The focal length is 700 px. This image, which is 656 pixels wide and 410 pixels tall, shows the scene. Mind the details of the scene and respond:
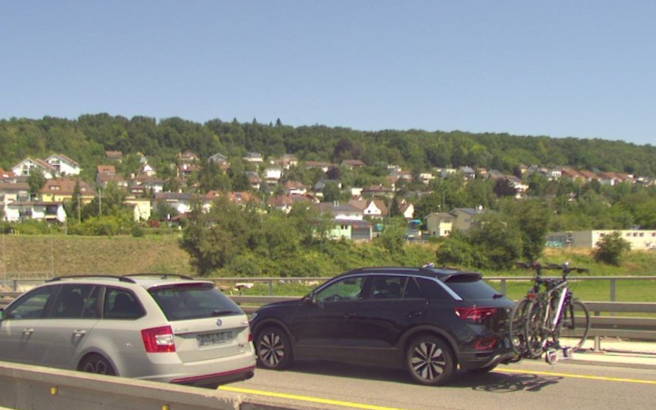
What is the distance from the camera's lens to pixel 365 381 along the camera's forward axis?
31.3 ft

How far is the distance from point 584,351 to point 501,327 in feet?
3.36

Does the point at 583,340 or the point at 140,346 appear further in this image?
the point at 583,340

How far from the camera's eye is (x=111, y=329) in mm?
7080

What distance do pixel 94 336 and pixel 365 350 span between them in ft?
12.9

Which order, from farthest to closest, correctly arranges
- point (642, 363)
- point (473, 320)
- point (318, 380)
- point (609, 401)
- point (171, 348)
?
point (642, 363), point (318, 380), point (473, 320), point (609, 401), point (171, 348)

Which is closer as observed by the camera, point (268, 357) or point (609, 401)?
point (268, 357)

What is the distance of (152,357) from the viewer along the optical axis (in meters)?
6.68

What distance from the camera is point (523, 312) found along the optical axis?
878 centimetres

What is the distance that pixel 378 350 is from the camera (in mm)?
9572

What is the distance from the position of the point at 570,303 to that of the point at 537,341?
2.05 ft

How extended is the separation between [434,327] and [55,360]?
4707 mm

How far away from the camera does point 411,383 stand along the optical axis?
9345mm

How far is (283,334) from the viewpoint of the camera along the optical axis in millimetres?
7664

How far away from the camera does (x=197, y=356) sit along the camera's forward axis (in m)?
6.51

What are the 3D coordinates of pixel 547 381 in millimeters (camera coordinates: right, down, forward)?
(2853, 2270, 9509)

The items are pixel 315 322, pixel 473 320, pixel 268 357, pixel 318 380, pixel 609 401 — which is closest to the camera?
pixel 268 357

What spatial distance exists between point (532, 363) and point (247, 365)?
12.1 ft

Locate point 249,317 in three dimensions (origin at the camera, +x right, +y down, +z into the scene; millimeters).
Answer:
(-814, 1118, 7122)

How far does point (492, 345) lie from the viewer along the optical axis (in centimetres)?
874

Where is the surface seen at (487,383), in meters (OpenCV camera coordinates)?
(1.93, 2.12, 8.72)

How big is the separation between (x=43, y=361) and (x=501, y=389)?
5562 millimetres

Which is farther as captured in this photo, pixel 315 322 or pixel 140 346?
pixel 315 322
